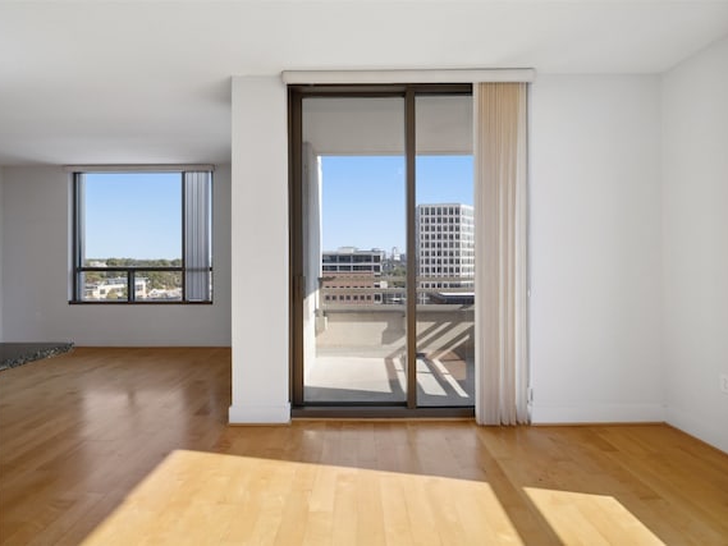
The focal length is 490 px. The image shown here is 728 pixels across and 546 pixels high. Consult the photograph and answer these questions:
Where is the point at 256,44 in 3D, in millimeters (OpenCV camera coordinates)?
(-701, -1493, 3200)

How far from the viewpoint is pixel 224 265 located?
706 cm

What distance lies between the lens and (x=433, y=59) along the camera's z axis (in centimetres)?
350

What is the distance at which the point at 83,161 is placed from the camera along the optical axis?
679 centimetres

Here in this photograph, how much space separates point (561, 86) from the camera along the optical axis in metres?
3.79

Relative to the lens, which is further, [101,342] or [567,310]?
[101,342]

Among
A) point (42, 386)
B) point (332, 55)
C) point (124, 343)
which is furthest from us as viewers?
point (124, 343)

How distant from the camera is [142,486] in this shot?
2.64 m

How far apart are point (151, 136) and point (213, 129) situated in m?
0.81

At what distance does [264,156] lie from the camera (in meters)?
3.73

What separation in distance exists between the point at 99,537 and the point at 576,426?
3.15 meters

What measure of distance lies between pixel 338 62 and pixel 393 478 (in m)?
2.78

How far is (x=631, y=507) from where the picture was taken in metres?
2.45

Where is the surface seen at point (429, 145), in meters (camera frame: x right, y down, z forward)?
(0.52, -1.02, 3.96)

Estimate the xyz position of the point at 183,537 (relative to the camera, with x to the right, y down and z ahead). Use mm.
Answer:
(-787, 1155, 2135)

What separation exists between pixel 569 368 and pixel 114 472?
10.4ft

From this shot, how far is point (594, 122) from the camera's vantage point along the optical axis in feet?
12.4

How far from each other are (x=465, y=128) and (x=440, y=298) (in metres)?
1.38

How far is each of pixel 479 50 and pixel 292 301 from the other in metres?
2.27

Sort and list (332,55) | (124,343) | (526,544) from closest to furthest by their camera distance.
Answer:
1. (526,544)
2. (332,55)
3. (124,343)

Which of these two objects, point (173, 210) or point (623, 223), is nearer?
point (623, 223)

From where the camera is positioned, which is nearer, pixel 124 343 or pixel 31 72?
pixel 31 72

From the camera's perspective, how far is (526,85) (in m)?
3.78
